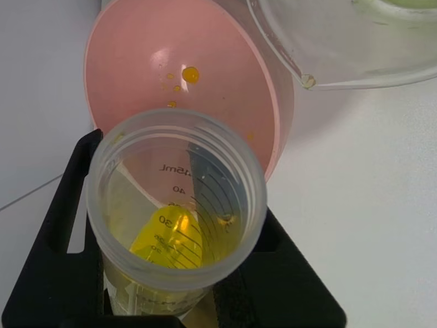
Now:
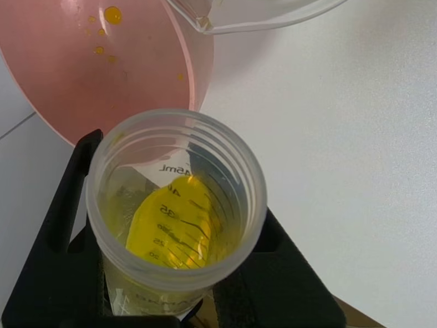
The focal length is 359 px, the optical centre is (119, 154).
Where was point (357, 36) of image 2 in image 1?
out of view
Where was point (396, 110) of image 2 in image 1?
out of view
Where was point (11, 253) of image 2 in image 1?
hidden
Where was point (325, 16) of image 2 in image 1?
[404, 95]
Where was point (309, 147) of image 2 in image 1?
[377, 222]
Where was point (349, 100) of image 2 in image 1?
[425, 177]
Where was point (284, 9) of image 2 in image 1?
[393, 73]
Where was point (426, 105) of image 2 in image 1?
out of view
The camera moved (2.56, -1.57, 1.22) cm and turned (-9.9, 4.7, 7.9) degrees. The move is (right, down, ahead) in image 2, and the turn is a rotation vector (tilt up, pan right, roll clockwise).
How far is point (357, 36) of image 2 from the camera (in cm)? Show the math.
Same point in image 1: out of view, so can't triangulate
Depth ≈ 18.7 cm
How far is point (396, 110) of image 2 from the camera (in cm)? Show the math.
Same point in image 1: out of view, so can't triangulate
Depth ≈ 19.6 cm
